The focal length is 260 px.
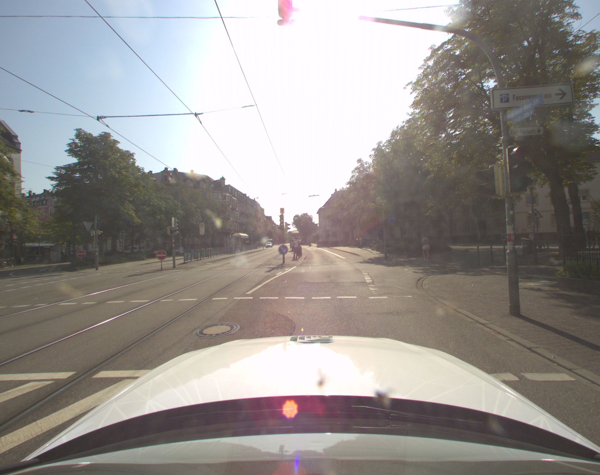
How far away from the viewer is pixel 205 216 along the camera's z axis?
4961cm

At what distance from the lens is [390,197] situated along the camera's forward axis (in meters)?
23.2

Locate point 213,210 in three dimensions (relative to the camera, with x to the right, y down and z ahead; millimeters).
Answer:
(-15817, -4857, 48723)

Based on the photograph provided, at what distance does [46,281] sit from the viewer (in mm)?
14359

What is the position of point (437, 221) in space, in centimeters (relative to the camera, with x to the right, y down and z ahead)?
(2810, -328, 5248)

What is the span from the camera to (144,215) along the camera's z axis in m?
31.4

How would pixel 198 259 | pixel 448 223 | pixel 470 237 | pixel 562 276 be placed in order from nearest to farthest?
pixel 562 276 → pixel 198 259 → pixel 470 237 → pixel 448 223

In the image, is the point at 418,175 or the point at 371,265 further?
the point at 418,175

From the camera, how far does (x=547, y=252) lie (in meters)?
16.9

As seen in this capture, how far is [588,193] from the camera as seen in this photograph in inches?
1326

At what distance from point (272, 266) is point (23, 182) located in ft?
126

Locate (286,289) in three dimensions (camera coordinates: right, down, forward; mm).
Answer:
(-400, 1601, 8208)

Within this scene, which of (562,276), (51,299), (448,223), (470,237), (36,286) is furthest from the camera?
(448,223)

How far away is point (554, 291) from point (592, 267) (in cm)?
93

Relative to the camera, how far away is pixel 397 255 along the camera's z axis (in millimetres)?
21411

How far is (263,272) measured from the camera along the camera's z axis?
42.6 feet

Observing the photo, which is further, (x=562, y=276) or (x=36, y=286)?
(x=36, y=286)

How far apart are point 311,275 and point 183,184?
142 feet

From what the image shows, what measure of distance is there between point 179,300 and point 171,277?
623 cm

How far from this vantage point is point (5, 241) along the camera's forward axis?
35.7 m

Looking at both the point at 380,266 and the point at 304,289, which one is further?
the point at 380,266

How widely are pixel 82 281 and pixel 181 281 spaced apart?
19.5ft

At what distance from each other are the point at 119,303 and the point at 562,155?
19.7m
